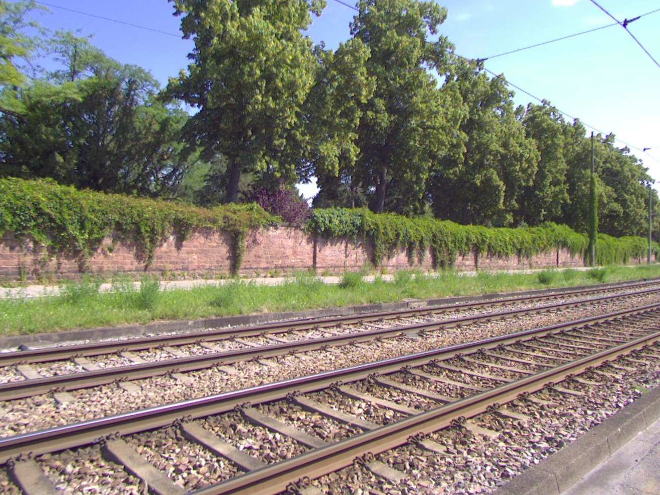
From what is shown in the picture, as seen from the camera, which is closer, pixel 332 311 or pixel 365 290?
pixel 332 311

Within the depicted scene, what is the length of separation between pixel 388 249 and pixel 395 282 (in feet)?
34.7

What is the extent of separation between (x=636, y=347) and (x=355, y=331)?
442cm

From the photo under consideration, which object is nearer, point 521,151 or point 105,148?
point 105,148

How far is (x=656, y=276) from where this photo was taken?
3167 cm

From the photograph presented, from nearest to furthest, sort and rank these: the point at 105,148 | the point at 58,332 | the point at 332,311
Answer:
the point at 58,332, the point at 332,311, the point at 105,148

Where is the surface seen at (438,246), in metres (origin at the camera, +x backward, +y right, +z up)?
(-28.29, 5.91, 0.05)

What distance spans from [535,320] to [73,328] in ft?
30.8

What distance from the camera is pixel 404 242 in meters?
26.2

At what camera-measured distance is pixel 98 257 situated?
14.2m

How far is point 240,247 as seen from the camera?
1829 centimetres

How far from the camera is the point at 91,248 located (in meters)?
14.1

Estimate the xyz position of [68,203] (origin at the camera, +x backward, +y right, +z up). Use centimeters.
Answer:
(-1334, -730, 118)

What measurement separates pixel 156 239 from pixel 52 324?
875cm

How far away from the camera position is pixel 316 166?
71.8 feet

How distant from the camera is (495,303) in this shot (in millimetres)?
14686

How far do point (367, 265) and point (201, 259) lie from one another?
367 inches

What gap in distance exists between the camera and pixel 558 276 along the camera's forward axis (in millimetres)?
24144

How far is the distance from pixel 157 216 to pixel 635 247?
61461mm

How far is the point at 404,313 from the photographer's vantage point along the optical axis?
11.7 meters

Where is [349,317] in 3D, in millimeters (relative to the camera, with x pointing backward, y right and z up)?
(-10363, 379, -1380)

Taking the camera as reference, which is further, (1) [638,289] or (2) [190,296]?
(1) [638,289]

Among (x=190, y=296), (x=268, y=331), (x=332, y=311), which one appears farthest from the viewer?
(x=332, y=311)
